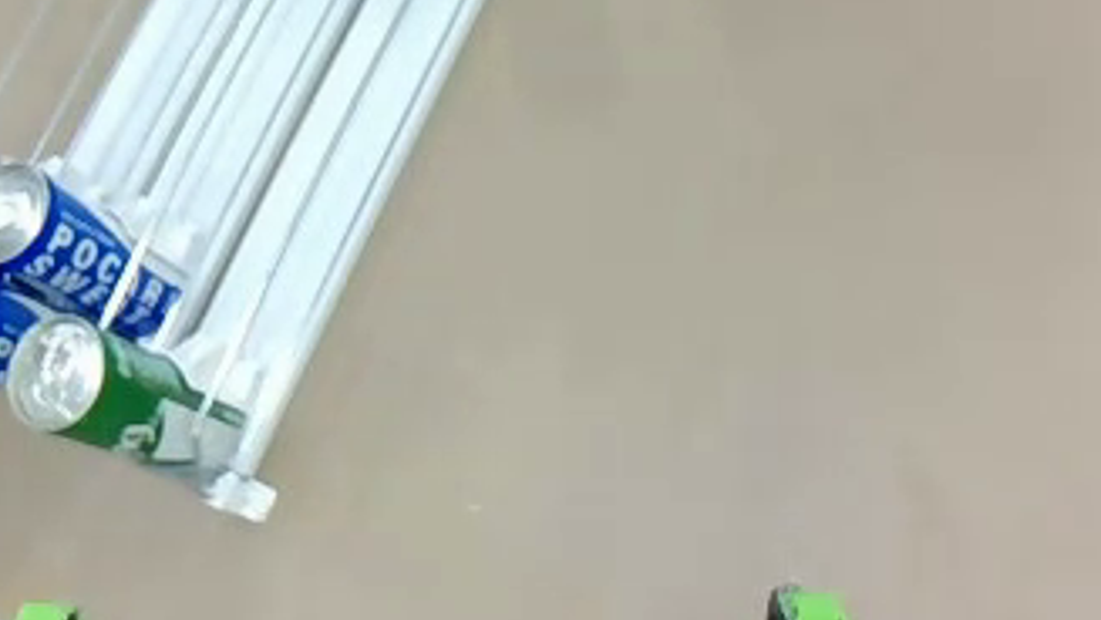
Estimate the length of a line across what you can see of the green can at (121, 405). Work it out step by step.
Physical size ≈ 4.7 cm
Endpoints: (103, 447), (146, 352)
Size in pixels = sqrt((146 - 103)^2 + (447 - 352)^2) = 104 px
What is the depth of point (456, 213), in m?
0.632
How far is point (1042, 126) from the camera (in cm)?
54.4
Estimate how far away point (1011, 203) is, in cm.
53.7
